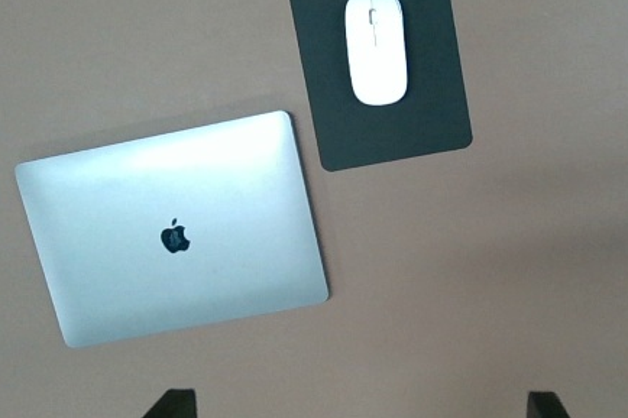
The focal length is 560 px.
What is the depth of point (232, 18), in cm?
57.9
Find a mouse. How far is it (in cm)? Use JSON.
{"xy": [374, 20], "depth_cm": 55.2}
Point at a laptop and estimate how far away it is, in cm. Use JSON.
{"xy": [175, 230], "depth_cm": 60.3}
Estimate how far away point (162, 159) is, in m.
0.592
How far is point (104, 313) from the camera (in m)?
0.617
